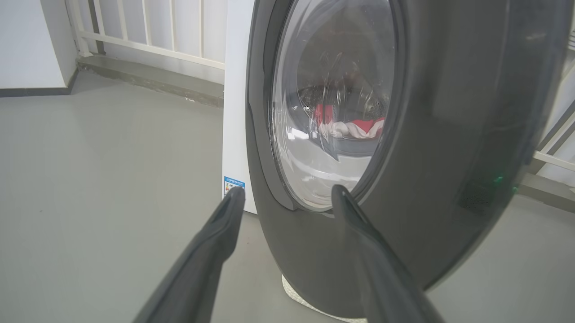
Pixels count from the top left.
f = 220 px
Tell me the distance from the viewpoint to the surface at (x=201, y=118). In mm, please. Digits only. 1249
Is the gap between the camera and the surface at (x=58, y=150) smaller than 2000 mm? yes
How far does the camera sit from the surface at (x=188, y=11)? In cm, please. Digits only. 118.2
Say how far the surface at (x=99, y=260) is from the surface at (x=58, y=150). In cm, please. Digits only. 61.2
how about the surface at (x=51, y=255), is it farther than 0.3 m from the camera yes
